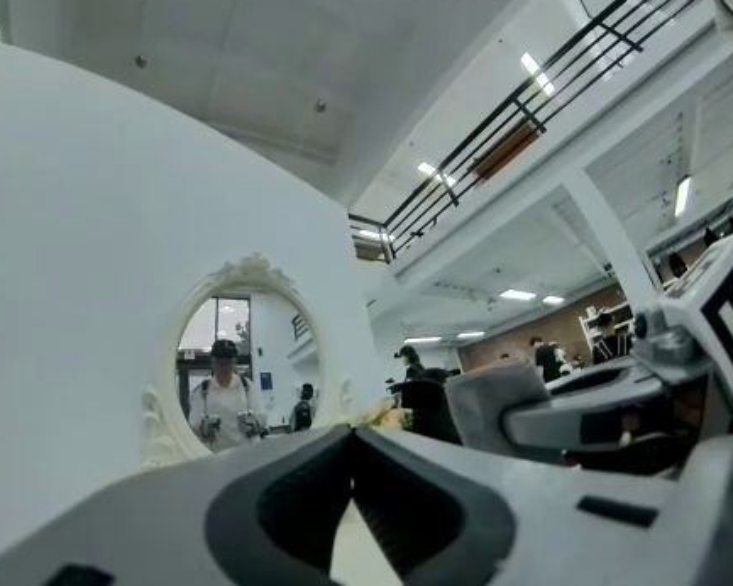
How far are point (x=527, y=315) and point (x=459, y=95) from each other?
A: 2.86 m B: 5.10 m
B

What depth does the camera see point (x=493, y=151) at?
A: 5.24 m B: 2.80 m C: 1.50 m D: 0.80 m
B

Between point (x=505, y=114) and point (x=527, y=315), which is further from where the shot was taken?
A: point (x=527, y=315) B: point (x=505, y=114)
A

